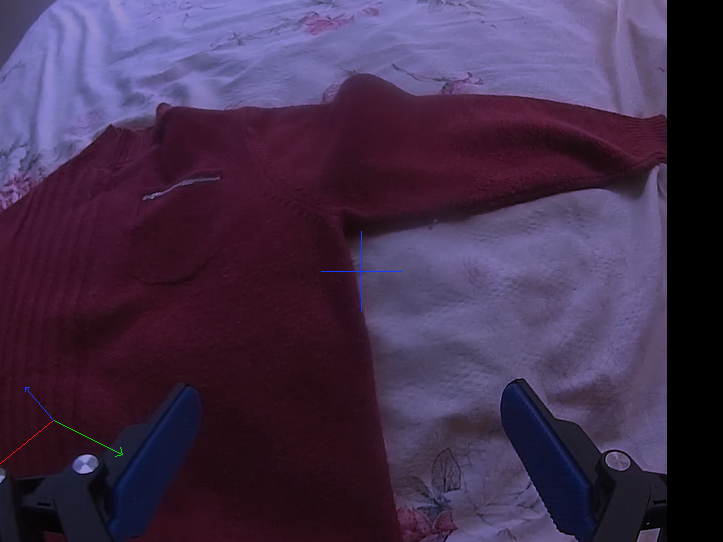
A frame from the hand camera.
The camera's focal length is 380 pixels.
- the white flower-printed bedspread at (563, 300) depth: 239 mm
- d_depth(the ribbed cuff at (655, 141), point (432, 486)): 79 mm
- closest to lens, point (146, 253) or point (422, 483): point (422, 483)
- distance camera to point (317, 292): 265 mm
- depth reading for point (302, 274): 272 mm
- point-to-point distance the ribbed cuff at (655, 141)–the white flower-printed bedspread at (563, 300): 262 mm
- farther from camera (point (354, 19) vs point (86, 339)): point (354, 19)
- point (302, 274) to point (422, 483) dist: 168 mm
